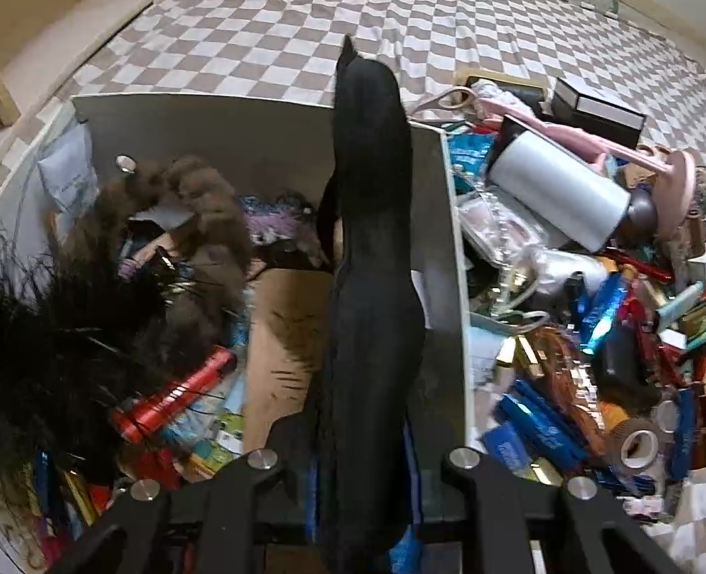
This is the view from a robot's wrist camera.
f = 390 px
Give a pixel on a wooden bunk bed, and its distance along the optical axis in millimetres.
I can't see the wooden bunk bed here.
How far is the white cylinder near (559, 189) from where the picture was taken? Tell me briefly.
274mm from the camera.
What depth does the camera see the white container near (263, 121) at? Tell me briefly.
Close to 217mm.
